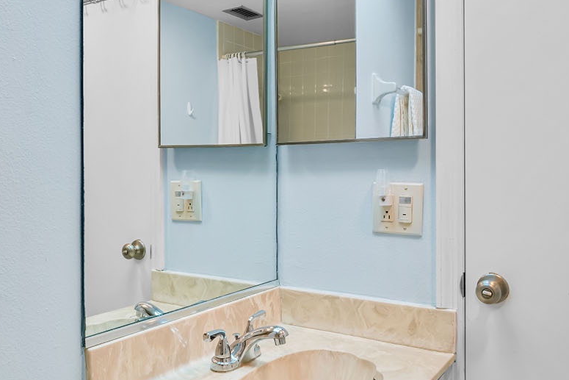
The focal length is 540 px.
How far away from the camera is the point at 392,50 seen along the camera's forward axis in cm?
144

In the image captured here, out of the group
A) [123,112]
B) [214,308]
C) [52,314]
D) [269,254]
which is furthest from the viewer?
[269,254]

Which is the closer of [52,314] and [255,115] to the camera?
[52,314]

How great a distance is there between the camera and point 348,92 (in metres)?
1.51

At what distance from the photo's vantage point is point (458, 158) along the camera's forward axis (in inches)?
53.8

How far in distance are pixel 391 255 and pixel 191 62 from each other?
2.47 feet

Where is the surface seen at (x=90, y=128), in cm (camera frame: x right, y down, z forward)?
(-39, -12, 107)

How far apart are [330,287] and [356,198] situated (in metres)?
0.27

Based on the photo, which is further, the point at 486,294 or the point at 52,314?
the point at 486,294

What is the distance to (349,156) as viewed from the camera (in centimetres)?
154

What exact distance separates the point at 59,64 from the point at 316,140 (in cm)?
77

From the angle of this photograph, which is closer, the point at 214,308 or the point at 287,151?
the point at 214,308

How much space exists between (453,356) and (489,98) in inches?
25.4

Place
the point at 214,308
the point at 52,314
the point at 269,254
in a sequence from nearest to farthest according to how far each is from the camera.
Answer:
the point at 52,314 < the point at 214,308 < the point at 269,254

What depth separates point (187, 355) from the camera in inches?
50.9

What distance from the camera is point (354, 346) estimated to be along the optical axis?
4.74 ft

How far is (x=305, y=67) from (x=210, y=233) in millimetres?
558

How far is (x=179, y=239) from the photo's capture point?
1381 millimetres

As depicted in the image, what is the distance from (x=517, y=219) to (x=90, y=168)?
984 millimetres

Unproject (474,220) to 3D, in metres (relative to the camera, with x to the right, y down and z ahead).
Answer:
(0.48, 0.07, 1.37)

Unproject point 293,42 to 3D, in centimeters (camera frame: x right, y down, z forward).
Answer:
(3, -44, 158)

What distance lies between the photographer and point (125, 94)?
119 cm

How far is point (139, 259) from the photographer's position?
4.02 ft
